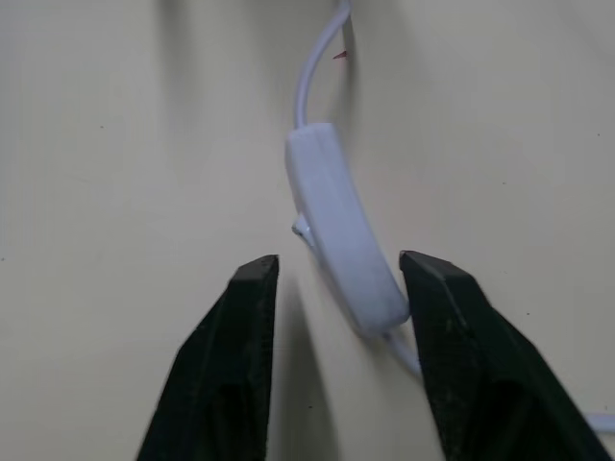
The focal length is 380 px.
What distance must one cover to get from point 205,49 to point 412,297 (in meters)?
0.141

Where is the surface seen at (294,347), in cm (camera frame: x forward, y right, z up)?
(11.2, -0.2, -3.4)

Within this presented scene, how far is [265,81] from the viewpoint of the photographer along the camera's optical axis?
0.157m

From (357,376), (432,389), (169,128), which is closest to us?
(432,389)

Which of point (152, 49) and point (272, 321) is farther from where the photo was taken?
point (152, 49)

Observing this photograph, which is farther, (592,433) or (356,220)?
(356,220)

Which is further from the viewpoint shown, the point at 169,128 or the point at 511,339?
the point at 169,128

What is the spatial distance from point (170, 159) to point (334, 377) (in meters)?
0.098

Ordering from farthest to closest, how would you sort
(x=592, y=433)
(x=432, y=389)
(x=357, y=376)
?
(x=357, y=376) > (x=432, y=389) > (x=592, y=433)

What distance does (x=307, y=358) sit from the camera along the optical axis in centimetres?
11.0

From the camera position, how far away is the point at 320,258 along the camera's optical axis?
0.098 meters

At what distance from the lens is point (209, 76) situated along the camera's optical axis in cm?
16.0

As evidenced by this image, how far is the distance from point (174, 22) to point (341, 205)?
13.5 cm

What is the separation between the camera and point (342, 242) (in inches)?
3.73

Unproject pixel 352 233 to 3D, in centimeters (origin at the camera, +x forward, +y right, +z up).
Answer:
(9.5, 1.2, -0.1)

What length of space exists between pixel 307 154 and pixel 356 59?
79 mm

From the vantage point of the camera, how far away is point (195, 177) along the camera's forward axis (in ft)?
0.461

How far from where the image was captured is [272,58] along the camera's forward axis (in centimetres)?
16.1

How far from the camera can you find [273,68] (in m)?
0.159

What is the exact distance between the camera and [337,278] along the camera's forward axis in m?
0.093

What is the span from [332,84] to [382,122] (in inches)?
1.06

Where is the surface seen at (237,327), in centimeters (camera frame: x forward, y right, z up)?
(6.8, -1.2, -1.8)
